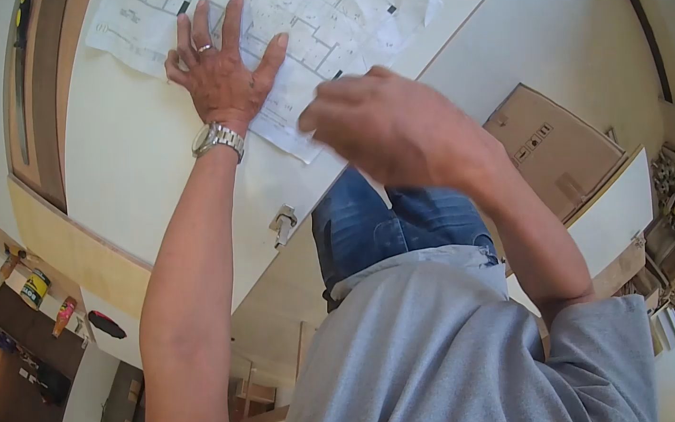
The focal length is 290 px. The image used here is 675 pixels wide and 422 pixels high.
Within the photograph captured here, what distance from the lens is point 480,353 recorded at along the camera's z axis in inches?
8.66

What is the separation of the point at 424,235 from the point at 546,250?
290 mm

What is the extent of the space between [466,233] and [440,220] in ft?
0.198

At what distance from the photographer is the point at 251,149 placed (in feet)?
1.336

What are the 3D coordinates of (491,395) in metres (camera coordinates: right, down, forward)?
(0.121, 0.141, 0.169)

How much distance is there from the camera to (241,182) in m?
0.438

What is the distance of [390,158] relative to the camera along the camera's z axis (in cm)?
20.2

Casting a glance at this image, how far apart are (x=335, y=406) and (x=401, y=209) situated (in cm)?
45.7

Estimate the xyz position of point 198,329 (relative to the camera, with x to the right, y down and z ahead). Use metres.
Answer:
(-0.115, 0.098, 0.208)

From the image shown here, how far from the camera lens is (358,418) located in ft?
0.622

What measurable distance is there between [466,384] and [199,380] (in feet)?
0.702

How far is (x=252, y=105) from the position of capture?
1.093ft

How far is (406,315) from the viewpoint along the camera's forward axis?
0.959 feet

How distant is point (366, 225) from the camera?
0.570 m

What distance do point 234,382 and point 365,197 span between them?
422.2cm

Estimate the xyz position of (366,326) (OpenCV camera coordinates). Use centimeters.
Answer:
(3.1, 12.3, 29.2)

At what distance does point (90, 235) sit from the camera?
505 mm

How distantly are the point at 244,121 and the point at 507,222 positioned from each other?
31.0 centimetres
